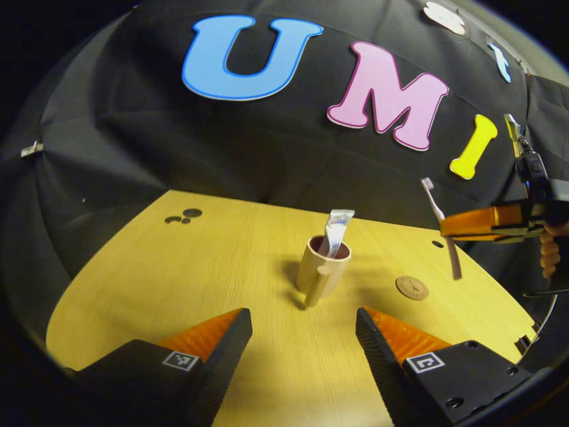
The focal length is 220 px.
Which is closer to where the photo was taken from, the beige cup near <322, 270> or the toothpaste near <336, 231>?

Pretty sure it's the beige cup.

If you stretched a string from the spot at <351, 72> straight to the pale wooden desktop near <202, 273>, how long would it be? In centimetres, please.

It comes to 61.6 centimetres.

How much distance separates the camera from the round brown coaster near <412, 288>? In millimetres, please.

It's 388 millimetres away.

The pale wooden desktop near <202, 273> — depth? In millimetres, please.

Its depth is about 342 millimetres.

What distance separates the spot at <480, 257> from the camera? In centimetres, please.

69.4 centimetres or so.

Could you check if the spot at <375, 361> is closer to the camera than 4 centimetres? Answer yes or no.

No

